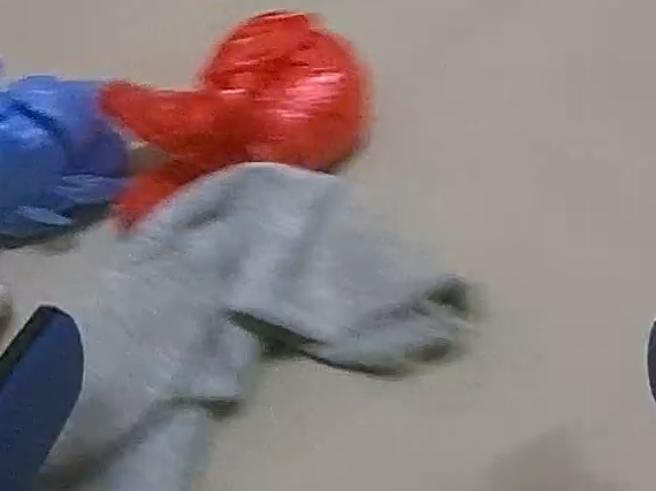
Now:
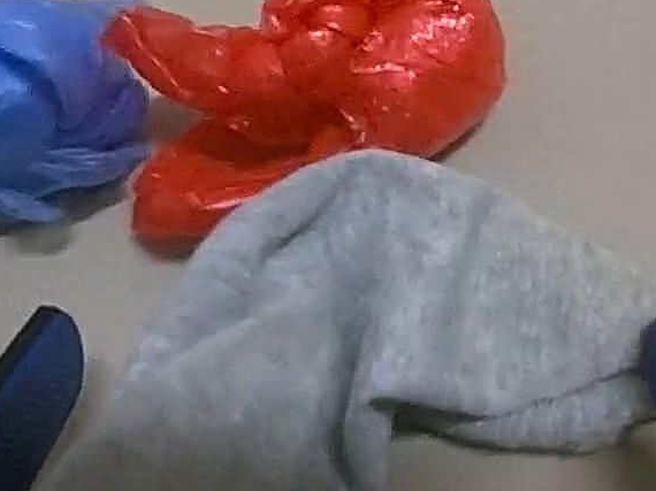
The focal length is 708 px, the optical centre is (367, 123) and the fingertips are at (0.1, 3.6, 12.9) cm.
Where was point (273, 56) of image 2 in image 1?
[208, 109]
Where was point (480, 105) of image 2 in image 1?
[345, 132]
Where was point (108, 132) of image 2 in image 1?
[103, 165]
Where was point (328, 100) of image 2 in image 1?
[239, 135]
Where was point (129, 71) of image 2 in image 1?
[116, 124]
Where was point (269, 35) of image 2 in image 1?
[205, 94]
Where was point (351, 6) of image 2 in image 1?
[253, 72]
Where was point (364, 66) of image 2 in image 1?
[260, 110]
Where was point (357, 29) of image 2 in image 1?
[256, 86]
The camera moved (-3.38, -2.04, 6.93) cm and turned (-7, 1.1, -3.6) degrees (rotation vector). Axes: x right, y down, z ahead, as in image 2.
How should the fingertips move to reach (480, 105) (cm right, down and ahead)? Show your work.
Same point in image 1: (345, 132)
Lens distortion: small
With the camera's turn undone = (345, 132) rotated by (7, -1.1, 3.6) degrees = (333, 43)
Shift in x = 333 - 480 = -147 px
Pixels from centre = 333 - 367 = -34 px
Depth = (focal length * move right - pixels from centre * move ahead) / shift = (708 * (-3.38) - (-34) * 6.93) / (-147) = (-2393.04 - (-235.62)) / (-147) = -2157.42 / (-147) = 14.7 cm
Right of the camera = (x - centre x) * depth / focal length = (480 - 367) * 14.7 / 708 = 2.3 cm
Down from the camera = (y - centre y) * depth / focal length = (105 - 123) * 14.7 / 708 = -0.4 cm
From the fingertips = (right, down, depth) - fingertips = (2.3, -0.4, 14.7) - (0.1, 3.6, 12.9) = (2.2, -4.0, 1.8) cm
Between the fingers? no
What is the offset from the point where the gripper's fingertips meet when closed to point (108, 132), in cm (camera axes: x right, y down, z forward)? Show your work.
Same point in image 1: (103, 165)
Lens distortion: large, but it mostly cancels out here
With the camera's turn undone = (103, 165) rotated by (7, -1.1, 3.6) degrees = (88, 61)
Shift in y = 61 - 132 = -71 px
Pixels from centre = 61 - 123 = -62 px
Depth = (focal length * move down - pixels from centre * move ahead) / shift = (708 * (-2.04) - (-62) * 6.93) / (-71) = (-1444.32 - (-429.66)) / (-71) = -1014.66 / (-71) = 14.3 cm
Right of the camera: about -5.4 cm
Down from the camera: about 0.2 cm
From the fingertips = (right, down, depth) - fingertips = (-5.4, 0.2, 14.3) - (0.1, 3.6, 12.9) = (-5.5, -3.4, 1.4) cm
Between the fingers? no
